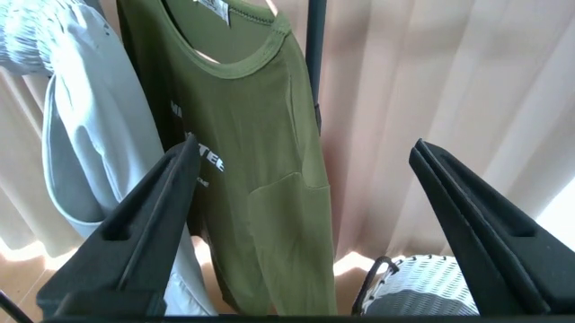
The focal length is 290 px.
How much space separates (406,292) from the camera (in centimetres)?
72.1

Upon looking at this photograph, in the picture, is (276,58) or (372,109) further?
(372,109)

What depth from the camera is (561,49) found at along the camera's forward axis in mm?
581

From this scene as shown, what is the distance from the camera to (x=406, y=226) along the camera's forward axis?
98.5cm

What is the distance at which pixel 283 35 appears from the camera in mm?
198

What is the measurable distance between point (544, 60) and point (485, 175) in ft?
1.07

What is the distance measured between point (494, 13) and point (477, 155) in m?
0.37

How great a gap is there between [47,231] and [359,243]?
981mm

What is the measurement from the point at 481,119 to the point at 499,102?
53 millimetres

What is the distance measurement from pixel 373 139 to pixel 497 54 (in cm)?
30.4

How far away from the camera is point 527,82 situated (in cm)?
63.5

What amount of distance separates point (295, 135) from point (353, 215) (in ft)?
2.47

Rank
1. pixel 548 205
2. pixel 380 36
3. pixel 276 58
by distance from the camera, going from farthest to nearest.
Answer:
pixel 548 205 → pixel 380 36 → pixel 276 58

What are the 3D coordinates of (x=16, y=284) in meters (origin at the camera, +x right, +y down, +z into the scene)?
(-0.834, 0.376, 0.900)

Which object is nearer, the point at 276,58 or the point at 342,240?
the point at 276,58

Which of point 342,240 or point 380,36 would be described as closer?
point 380,36

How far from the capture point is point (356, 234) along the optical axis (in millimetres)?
1003

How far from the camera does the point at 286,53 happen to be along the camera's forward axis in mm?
202

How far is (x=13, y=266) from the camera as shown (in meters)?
0.94

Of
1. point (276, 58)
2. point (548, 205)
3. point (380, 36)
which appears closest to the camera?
point (276, 58)

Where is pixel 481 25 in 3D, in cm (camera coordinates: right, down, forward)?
(37.5, -26.6, 55.7)

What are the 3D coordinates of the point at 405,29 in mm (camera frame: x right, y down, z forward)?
(227, -256, 554)

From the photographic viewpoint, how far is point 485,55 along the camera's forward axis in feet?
1.96
